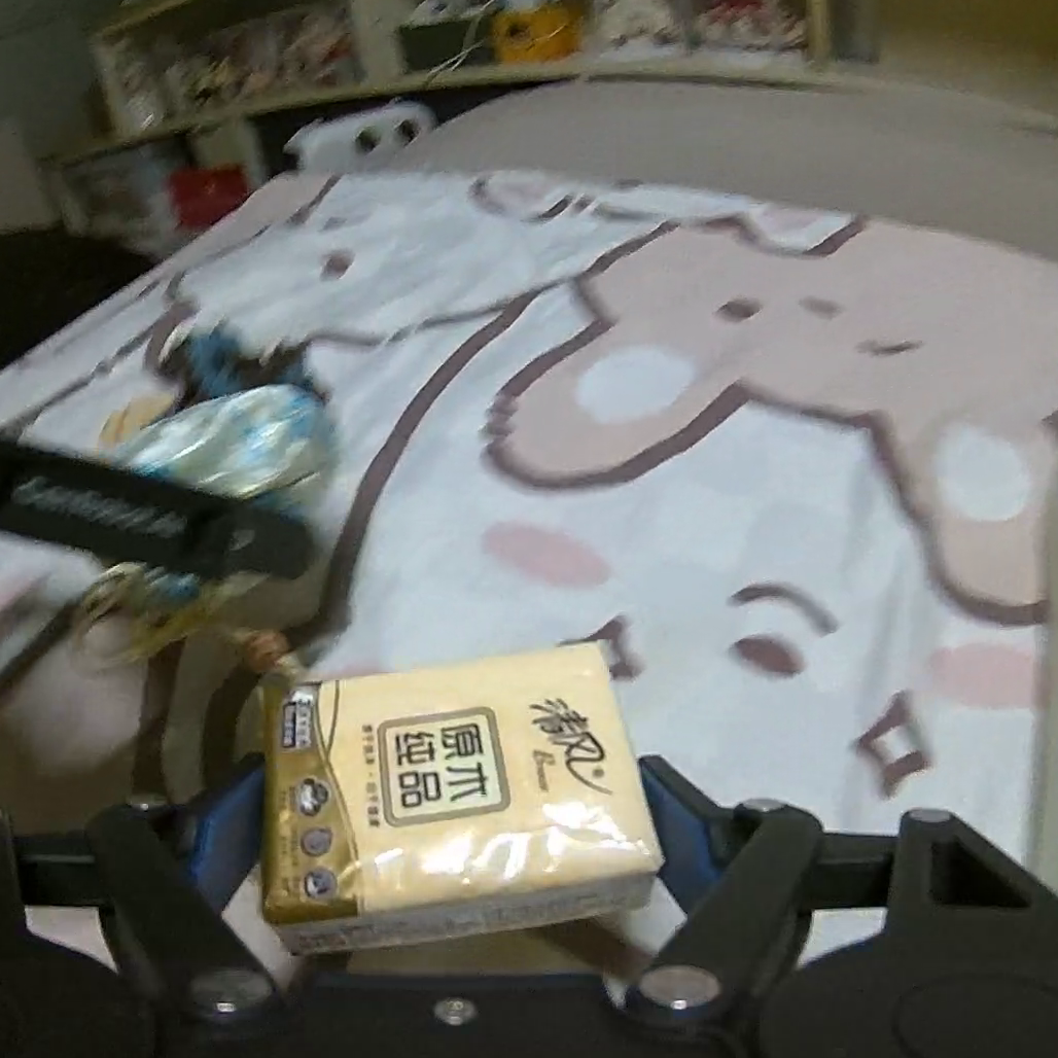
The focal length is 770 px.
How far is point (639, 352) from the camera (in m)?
0.363
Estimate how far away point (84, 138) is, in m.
1.475
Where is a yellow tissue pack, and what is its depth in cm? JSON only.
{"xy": [475, 797], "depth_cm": 11.7}
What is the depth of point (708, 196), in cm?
49.6
